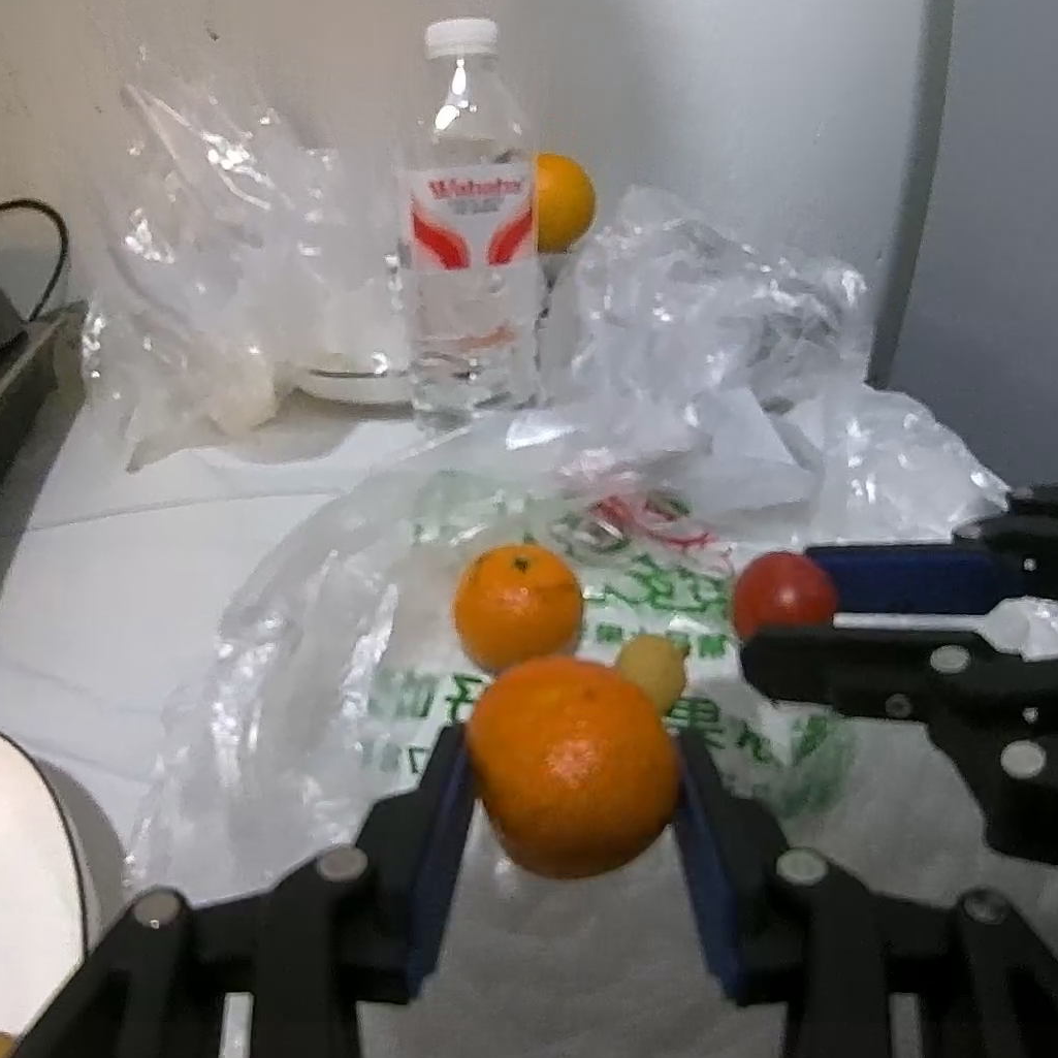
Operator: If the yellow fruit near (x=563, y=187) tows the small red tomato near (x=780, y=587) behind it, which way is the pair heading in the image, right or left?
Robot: left
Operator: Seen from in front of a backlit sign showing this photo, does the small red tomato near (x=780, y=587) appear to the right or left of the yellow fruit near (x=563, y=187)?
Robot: right
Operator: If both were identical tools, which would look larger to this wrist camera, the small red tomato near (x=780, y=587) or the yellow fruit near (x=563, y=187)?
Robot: the small red tomato
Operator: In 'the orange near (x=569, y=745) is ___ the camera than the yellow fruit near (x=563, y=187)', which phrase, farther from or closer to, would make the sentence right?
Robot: closer to
